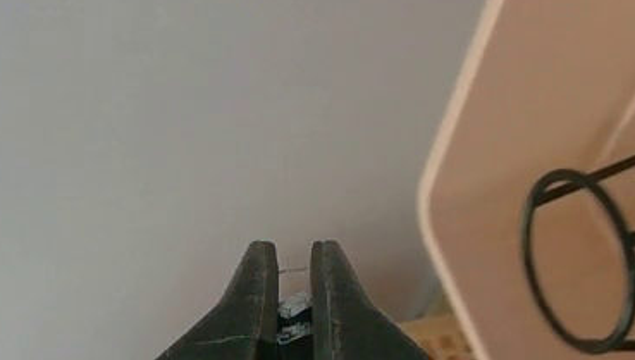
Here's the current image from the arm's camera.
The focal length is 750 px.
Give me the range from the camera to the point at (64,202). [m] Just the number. 0.514
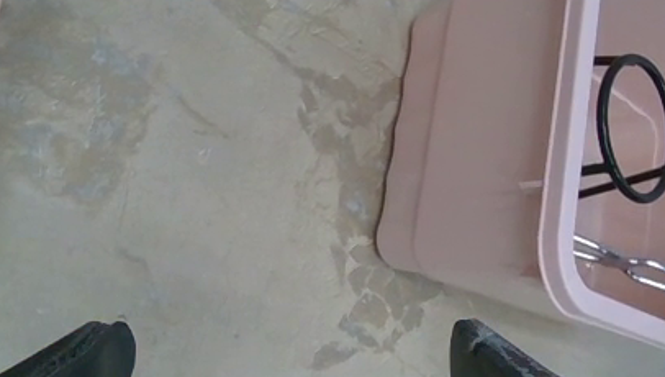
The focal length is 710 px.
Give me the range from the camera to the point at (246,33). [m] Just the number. 0.379
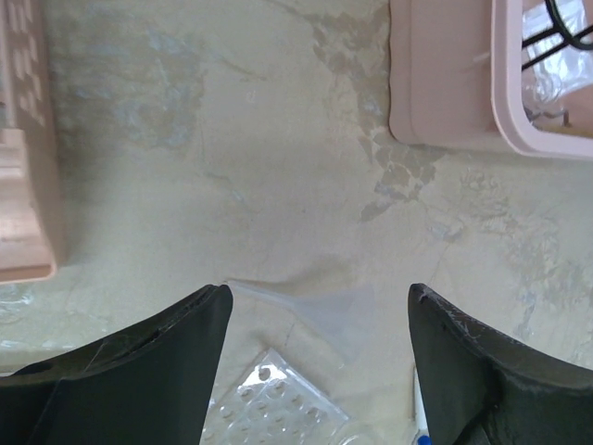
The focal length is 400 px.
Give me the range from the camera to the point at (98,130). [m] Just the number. 0.261
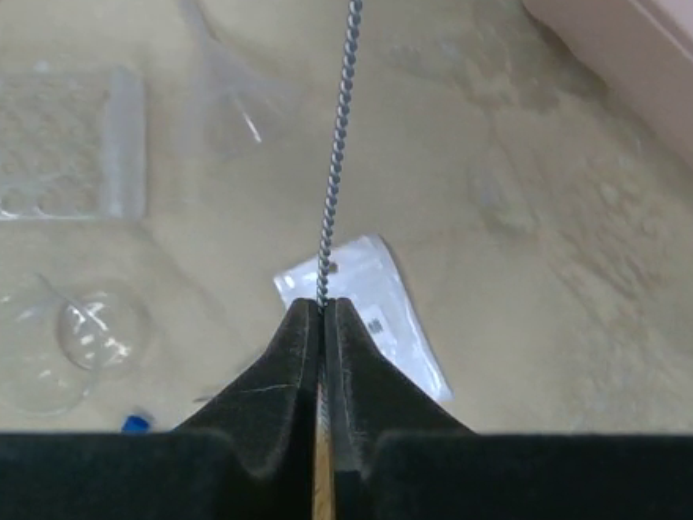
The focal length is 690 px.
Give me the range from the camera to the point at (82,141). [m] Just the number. 0.360
